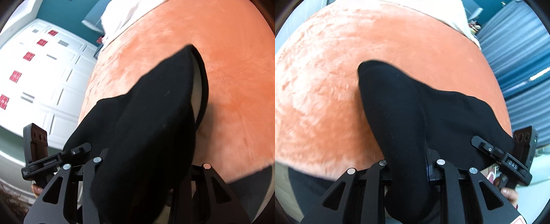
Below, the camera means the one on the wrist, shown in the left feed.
Let me know the depth of the surface at (79, 105).
A) 137.2 centimetres B) 92.3 centimetres
A
Which of the surface at (112, 95) and the surface at (85, 84) is at the greater distance from the camera?
A) the surface at (85, 84) B) the surface at (112, 95)
A
how far past the surface at (206, 142) is the surface at (98, 25), depth-wise
A) 114.8 centimetres B) 55.5 centimetres C) 12.9 centimetres D) 26.8 centimetres
A
Which is the more distant of the surface at (99, 69) and the surface at (79, 178)?
A) the surface at (99, 69) B) the surface at (79, 178)
A
